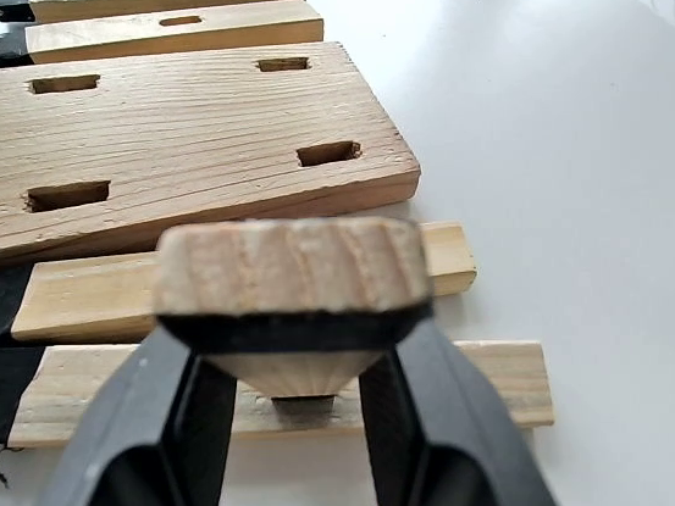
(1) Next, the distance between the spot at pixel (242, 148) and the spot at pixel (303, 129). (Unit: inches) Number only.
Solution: 1.2
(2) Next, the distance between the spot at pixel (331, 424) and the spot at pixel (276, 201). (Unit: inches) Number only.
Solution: 3.3
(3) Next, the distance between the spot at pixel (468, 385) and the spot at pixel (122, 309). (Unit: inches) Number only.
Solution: 4.3
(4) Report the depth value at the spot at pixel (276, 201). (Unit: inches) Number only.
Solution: 5.8
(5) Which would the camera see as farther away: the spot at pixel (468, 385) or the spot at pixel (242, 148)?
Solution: spot at pixel (242, 148)
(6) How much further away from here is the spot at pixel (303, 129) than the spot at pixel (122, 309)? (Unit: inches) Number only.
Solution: 2.1
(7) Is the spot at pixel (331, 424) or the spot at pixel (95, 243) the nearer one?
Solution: spot at pixel (331, 424)
